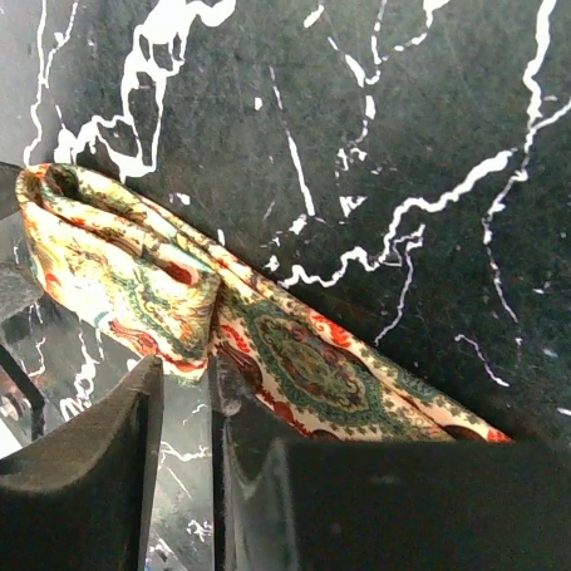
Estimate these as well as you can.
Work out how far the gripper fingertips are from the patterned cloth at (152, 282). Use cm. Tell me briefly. The patterned cloth sits 2.4 cm from the gripper's fingertips.
